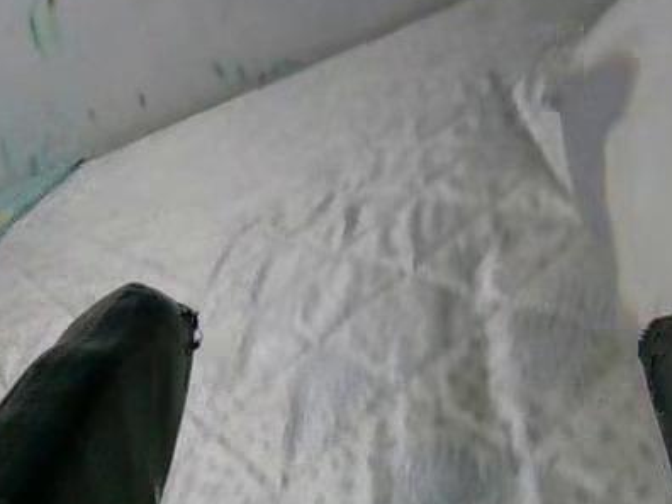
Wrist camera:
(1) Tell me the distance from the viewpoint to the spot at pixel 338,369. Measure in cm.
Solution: 46.7 centimetres
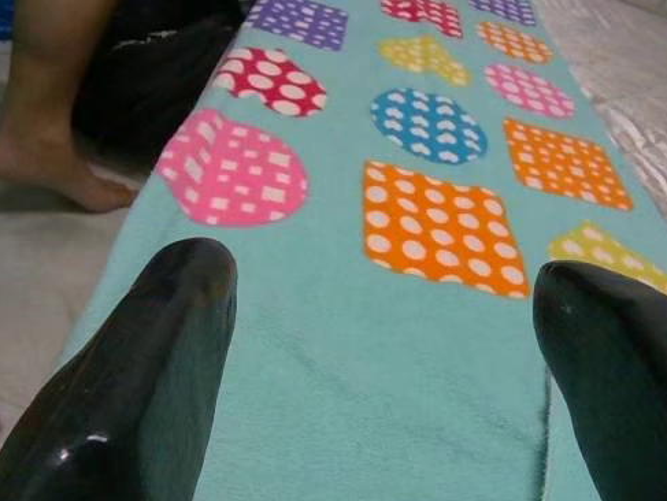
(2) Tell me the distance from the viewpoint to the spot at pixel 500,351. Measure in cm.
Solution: 36.8 centimetres
